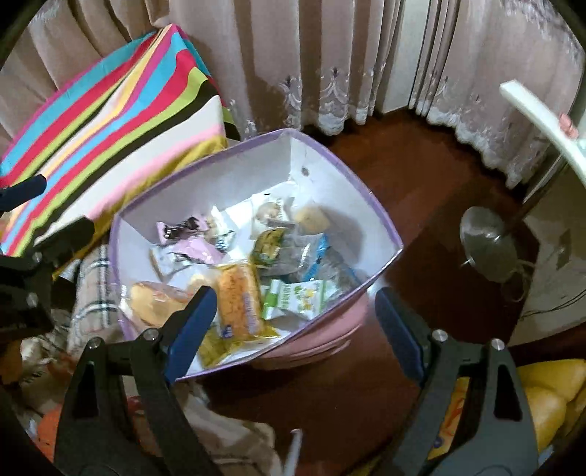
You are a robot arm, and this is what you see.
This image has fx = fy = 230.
From the camera's point of view, is pixel (418, 148) more than 500 mm away? Format: JSON -> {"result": true}
Need depth of pixel (182, 364) from the camera. In millimetres, please. Format: JSON -> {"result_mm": 66}
Let me know the depth of pixel (337, 190). In millimetres, please. Format: JSON -> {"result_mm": 297}
I want to know how far pixel (288, 225) is from the camera. In millimetres, please. Format: JSON -> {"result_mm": 326}
farther from camera: pixel (223, 360) or pixel (467, 97)? Format: JSON -> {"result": "pixel (467, 97)"}
please estimate depth for pixel (211, 352)
In millimetres, please. Format: JSON -> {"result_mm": 234}
